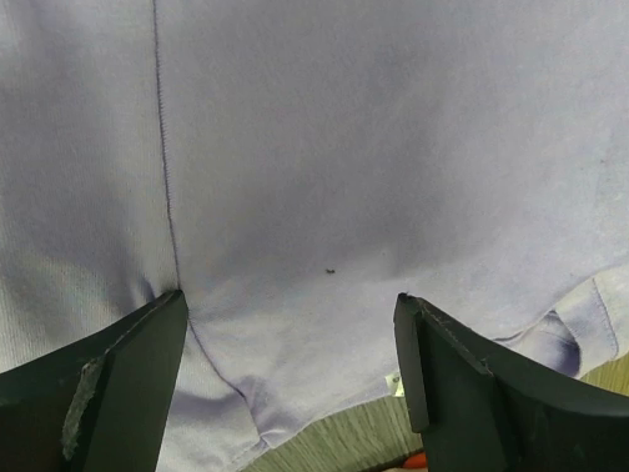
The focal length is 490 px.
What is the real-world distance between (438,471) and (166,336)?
0.248 ft

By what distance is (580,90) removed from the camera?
14.2 centimetres

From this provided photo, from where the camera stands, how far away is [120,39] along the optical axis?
0.10m

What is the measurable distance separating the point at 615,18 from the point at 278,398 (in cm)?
15.7

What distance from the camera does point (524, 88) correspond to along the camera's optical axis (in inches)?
5.35

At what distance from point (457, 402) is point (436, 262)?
0.227 ft

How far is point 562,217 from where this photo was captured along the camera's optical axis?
0.547 feet

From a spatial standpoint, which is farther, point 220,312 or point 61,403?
point 220,312

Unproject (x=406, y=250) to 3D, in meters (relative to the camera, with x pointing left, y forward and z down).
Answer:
(-0.029, 0.156, 0.005)

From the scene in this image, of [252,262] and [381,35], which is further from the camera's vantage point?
[252,262]

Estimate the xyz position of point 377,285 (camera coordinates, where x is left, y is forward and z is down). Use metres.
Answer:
(-0.021, 0.161, 0.016)

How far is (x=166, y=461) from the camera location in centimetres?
17.5

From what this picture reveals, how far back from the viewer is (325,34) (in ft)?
0.37

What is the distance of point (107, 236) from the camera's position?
12.3 cm

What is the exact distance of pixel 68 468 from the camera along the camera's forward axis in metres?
0.07

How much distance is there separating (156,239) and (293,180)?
0.04 m

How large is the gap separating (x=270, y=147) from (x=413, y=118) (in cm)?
3.9

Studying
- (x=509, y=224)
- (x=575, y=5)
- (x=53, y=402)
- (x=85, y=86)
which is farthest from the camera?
(x=509, y=224)

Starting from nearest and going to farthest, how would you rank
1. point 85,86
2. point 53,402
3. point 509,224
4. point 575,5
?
point 53,402 → point 85,86 → point 575,5 → point 509,224

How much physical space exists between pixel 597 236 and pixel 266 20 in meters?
0.14

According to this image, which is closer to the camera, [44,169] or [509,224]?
[44,169]

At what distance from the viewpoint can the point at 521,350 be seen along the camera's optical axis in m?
0.20

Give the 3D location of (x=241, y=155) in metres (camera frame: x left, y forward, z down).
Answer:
(0.018, 0.123, -0.020)
